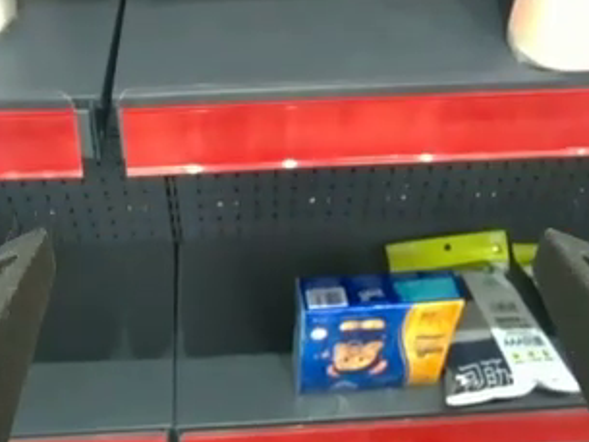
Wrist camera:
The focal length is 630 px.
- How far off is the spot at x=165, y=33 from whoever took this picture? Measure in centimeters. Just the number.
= 42.4
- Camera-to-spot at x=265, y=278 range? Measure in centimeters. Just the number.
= 79.4
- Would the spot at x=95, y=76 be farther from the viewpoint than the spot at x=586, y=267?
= yes
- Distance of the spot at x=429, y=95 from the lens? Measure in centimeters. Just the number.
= 38.7
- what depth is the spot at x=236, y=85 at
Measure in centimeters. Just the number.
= 37.8
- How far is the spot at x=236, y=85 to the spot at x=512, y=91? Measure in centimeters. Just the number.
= 16.5
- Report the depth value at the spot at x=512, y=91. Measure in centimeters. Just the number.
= 39.4
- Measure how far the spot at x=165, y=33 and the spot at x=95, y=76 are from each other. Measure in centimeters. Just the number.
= 6.5
